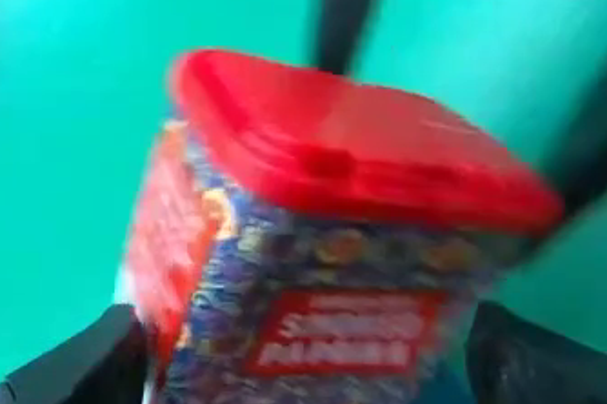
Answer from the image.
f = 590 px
Query: Across and up/down, how far is the red-lidded paprika tin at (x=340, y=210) from where the TCP is pointing, in cm?
Result: In the wrist camera view, aligning the jaws with the red-lidded paprika tin takes a move of 0.3 cm to the right and 3.0 cm up.
Query: How far apart are the jaw tips and the red lid, in cm?
Result: Straight-line range from the fingertips to the red lid: 4.0 cm.
